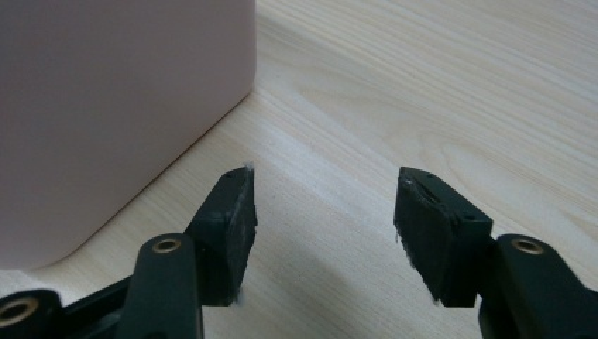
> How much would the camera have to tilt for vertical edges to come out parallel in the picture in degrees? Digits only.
60
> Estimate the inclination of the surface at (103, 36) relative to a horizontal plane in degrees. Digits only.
88
